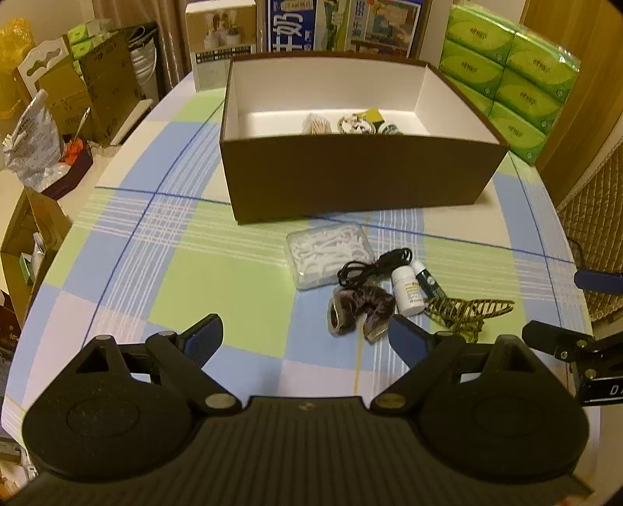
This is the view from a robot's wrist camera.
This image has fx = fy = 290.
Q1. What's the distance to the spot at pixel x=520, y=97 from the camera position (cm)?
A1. ~37.2cm

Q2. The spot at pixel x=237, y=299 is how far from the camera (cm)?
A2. ~28.4cm

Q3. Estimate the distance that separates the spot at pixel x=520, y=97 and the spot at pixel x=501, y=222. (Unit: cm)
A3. ~26.4cm

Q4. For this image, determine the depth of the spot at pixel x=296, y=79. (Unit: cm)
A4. ~41.6cm

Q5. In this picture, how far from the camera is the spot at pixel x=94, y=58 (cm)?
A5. ~67.2cm

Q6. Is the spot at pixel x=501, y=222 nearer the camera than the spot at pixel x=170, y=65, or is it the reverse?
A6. The spot at pixel x=501, y=222

